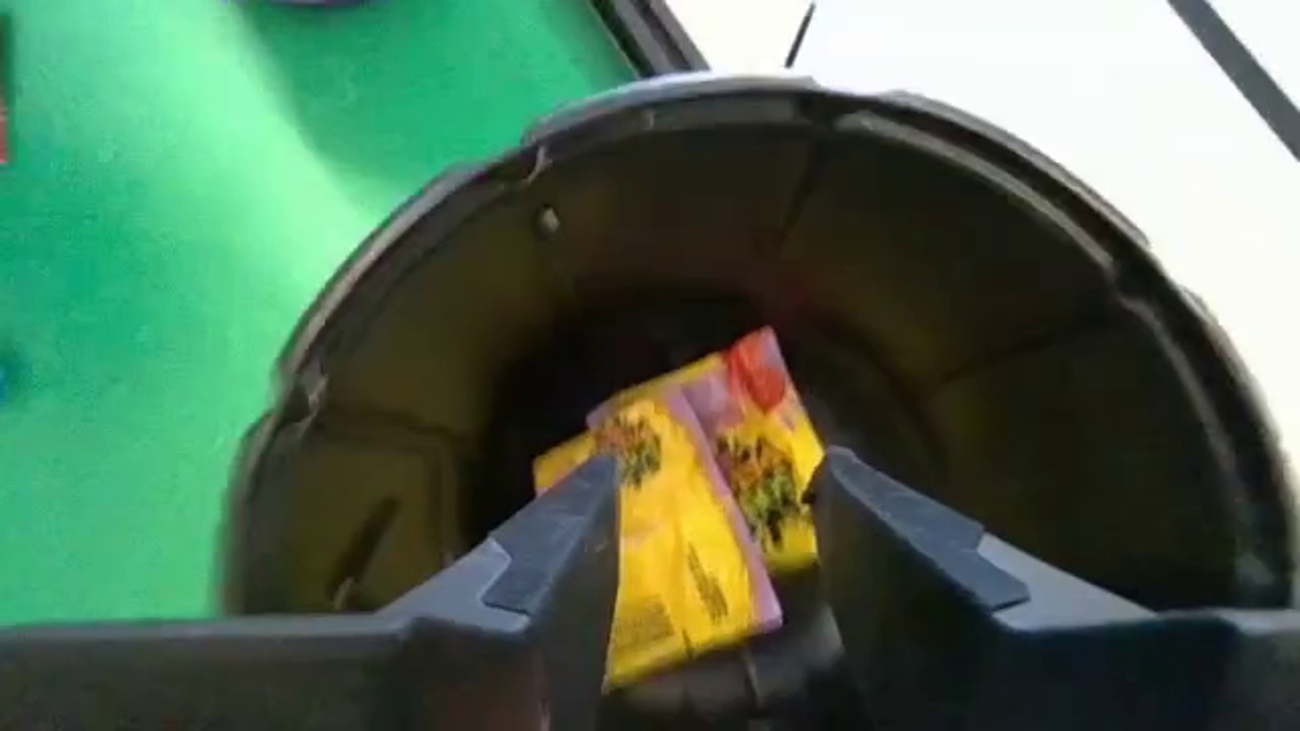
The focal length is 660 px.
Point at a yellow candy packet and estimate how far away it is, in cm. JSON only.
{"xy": [697, 597], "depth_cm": 20.8}
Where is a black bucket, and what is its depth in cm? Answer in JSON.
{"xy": [705, 210], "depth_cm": 15.9}
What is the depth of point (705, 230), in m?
0.17
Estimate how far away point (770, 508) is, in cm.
22.1
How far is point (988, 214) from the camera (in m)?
0.14
